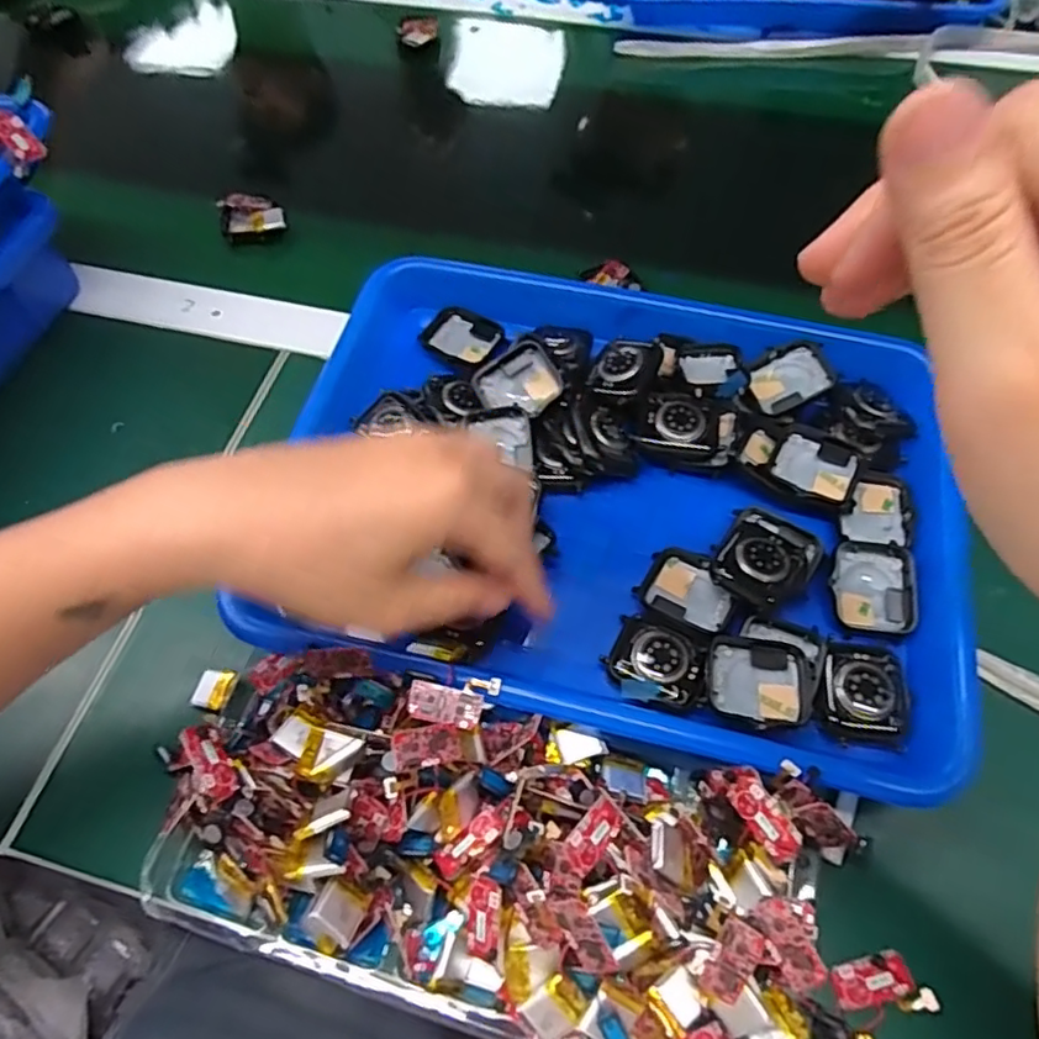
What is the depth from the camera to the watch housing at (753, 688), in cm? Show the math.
Opposite edges: (706, 686), (813, 686)
True span across the line of sight: about 4.6 cm
Span in pixels = 813 - 706 = 107 px
Focal length: about 700 px
Depth = focal length * true span / span in pixels = 700 * 4.6 / 107 = 30.1 cm
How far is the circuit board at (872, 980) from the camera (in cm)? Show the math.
Opposite edges: (832, 993), (910, 970)
True span across the line of sight: about 3.1 cm
Span in pixels = sqrt((910 - 832)^2 + (993 - 970)^2) = 81 px
Depth = focal length * true span / span in pixels = 700 * 3.1 / 81 = 26.8 cm
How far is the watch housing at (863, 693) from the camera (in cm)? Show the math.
Opposite edges: (861, 645), (861, 741)
True span across the line of sight: about 4.1 cm
Span in pixels = 741 - 645 = 96 px
Depth = focal length * true span / span in pixels = 700 * 4.1 / 96 = 29.9 cm
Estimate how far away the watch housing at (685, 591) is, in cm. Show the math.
Opposite edges: (646, 573), (732, 612)
True span across the line of sight: about 4.4 cm
Span in pixels = sqrt((732 - 646)^2 + (612 - 573)^2) = 94 px
Depth = focal length * true span / span in pixels = 700 * 4.4 / 94 = 32.8 cm
